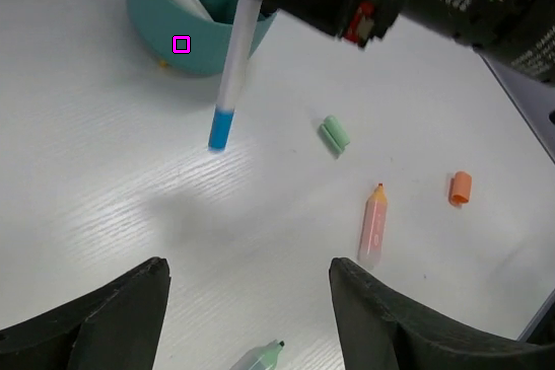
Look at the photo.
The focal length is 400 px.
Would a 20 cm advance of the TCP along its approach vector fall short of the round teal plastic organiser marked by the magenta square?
Yep.
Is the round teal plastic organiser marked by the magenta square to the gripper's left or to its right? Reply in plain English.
For alignment with the round teal plastic organiser marked by the magenta square, the direction of travel is left.
